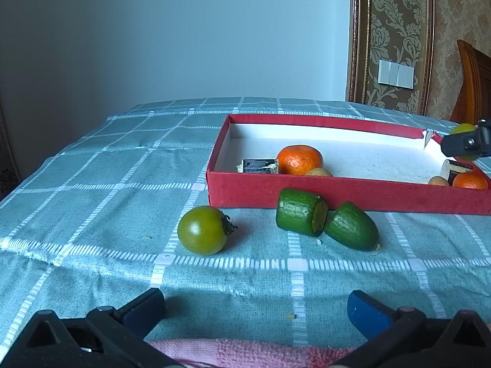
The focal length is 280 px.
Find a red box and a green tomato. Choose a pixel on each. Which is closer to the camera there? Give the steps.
Red box: at (369, 150), depth: about 35.1 cm
Green tomato: at (203, 230), depth: about 17.2 cm
Compare the depths: 17.2 < 35.1
Closer to the camera: green tomato
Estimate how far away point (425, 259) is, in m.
0.183
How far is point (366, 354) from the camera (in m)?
0.068
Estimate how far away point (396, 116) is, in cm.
58.3
